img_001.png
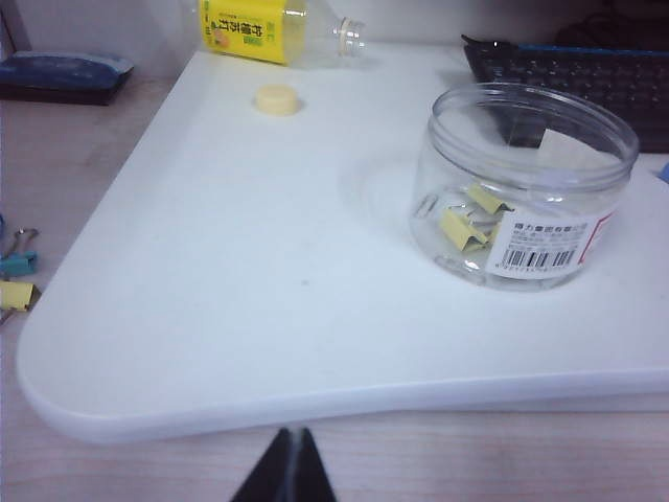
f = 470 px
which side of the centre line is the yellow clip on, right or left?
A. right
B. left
A.
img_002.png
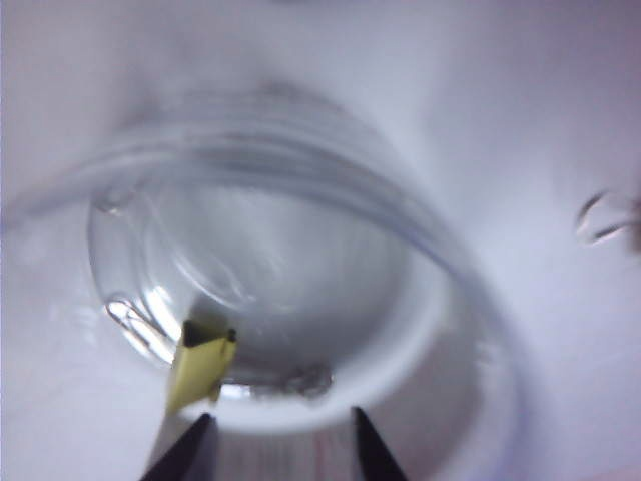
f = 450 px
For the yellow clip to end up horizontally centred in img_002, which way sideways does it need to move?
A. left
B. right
B.
